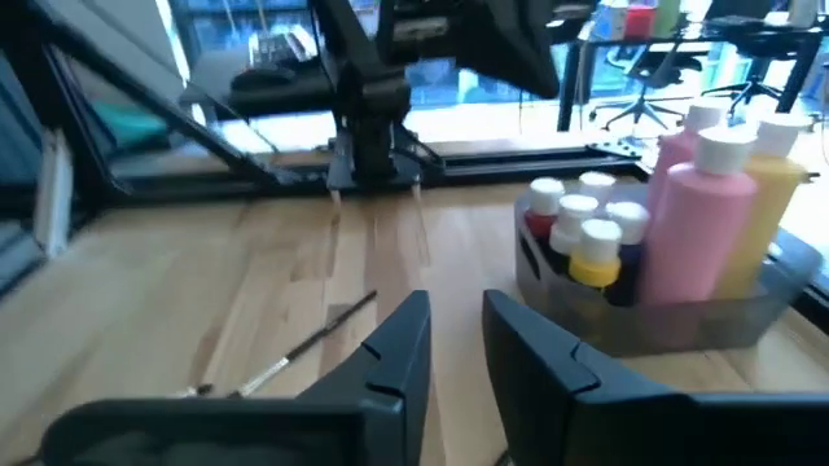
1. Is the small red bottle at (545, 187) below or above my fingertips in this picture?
above
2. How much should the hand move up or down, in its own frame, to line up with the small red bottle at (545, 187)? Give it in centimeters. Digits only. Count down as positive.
3.0
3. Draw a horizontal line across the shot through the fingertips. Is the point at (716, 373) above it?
no
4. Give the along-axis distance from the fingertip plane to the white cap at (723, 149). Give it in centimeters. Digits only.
15.5
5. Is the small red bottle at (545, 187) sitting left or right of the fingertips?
right
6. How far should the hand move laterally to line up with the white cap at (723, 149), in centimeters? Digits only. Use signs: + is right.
16.8
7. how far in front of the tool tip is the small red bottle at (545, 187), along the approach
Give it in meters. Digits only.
0.240
